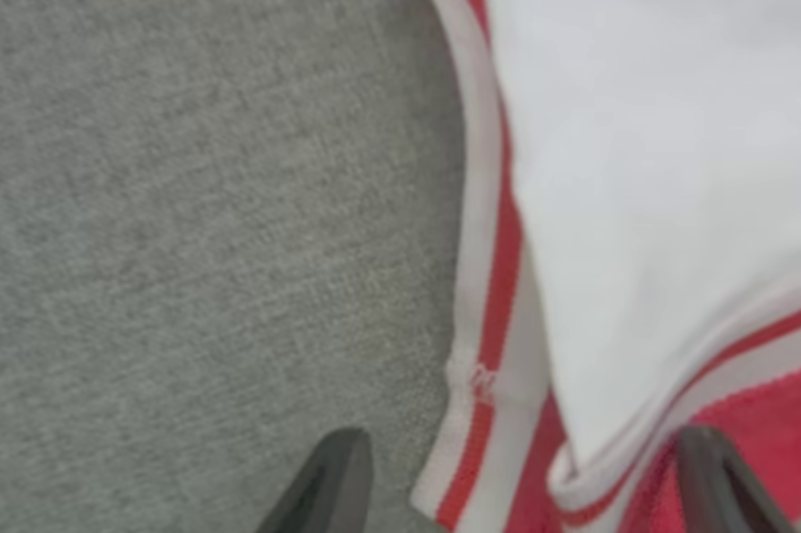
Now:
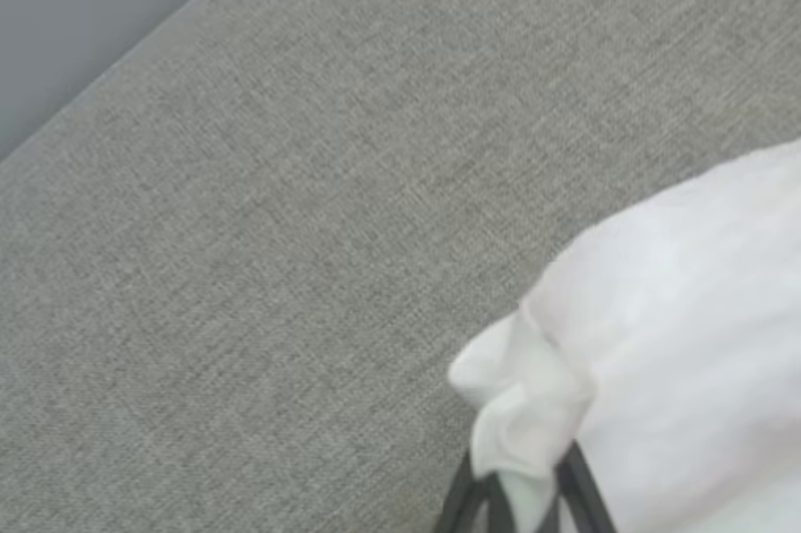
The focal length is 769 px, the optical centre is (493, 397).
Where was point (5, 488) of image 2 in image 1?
out of view
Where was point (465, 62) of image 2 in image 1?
out of view
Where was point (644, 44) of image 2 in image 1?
out of view
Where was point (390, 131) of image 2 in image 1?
out of view
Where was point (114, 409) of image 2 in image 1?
out of view
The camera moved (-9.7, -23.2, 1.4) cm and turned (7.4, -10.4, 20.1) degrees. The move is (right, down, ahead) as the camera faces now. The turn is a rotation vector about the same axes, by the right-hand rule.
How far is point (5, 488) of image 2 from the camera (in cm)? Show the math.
Same point in image 1: out of view, so can't triangulate
Estimated depth ≈ 16.9 cm
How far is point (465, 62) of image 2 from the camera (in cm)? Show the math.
Same point in image 1: out of view, so can't triangulate
Estimated depth ≈ 17.7 cm
